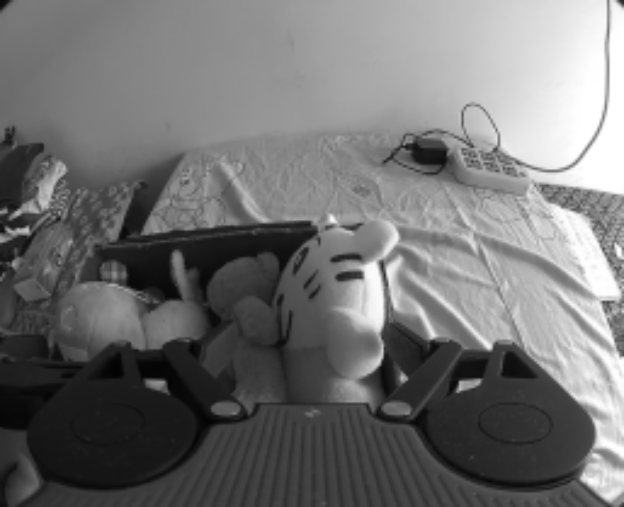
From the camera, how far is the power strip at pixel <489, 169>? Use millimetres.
450 millimetres
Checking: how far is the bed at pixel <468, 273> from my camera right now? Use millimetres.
353 millimetres
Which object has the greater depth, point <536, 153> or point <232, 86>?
Point <536, 153>
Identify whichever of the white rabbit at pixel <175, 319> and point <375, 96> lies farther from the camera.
Point <375, 96>
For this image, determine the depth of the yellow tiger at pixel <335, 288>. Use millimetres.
170 millimetres
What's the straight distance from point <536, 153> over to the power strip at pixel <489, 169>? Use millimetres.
351 millimetres
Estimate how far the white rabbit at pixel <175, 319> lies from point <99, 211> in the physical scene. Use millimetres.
485 millimetres
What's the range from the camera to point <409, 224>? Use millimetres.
415 millimetres
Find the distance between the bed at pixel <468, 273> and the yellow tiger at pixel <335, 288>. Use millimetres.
268 millimetres
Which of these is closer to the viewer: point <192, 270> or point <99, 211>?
Point <192, 270>
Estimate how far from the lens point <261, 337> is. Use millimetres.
190 millimetres
